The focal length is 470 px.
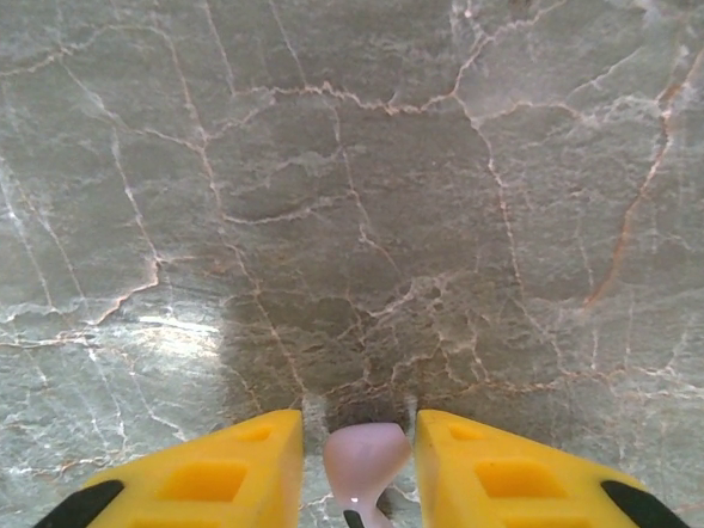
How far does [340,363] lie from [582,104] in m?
0.060

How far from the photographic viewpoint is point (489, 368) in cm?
8.7

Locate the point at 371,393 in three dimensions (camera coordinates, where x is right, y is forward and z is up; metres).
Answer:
(0.004, 0.090, -0.025)

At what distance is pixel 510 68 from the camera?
68mm

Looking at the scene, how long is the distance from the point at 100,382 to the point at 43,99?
5.3 centimetres

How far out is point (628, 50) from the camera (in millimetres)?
66

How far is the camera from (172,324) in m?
0.087

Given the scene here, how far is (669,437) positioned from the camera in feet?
0.296

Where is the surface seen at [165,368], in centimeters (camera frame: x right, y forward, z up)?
(-3.6, 9.1, -2.0)

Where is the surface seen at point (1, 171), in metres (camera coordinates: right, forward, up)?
(-0.059, 0.078, 0.016)

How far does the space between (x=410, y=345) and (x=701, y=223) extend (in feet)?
0.172

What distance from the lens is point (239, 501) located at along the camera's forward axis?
6.0cm

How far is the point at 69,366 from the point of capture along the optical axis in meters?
0.092

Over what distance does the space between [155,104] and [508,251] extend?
0.203ft

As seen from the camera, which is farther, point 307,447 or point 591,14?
point 307,447

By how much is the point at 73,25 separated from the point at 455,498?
87 mm

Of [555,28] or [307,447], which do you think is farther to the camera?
[307,447]

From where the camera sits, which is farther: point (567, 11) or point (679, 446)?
point (679, 446)

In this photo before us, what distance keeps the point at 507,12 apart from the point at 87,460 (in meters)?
0.116

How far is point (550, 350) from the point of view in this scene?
85 millimetres

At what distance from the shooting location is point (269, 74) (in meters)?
0.070
